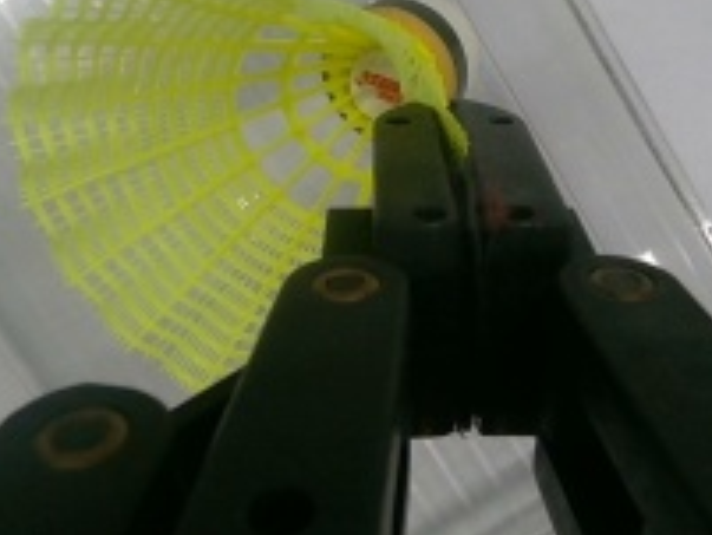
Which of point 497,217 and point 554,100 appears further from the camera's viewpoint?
point 554,100

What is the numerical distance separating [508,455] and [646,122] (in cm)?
10.4

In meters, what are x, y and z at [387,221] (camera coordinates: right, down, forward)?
(0.004, -0.005, 0.088)

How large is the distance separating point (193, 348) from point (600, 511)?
10.6 centimetres

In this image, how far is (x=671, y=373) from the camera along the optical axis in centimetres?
6.6

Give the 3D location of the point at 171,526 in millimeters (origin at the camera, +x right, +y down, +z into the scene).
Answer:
(-14, 20, 63)

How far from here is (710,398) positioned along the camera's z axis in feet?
0.205

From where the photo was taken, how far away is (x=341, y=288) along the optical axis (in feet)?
0.265

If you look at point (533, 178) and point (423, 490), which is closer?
point (533, 178)

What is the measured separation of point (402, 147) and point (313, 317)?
0.040 m

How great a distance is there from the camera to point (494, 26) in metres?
0.206

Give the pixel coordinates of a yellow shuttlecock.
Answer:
[185,164]

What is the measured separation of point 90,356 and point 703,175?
0.588ft

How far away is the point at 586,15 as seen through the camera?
0.677 ft

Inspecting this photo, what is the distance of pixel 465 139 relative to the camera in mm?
111

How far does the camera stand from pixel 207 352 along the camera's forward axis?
0.165 m

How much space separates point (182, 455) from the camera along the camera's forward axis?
0.216ft

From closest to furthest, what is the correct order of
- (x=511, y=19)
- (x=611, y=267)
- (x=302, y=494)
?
(x=302, y=494), (x=611, y=267), (x=511, y=19)
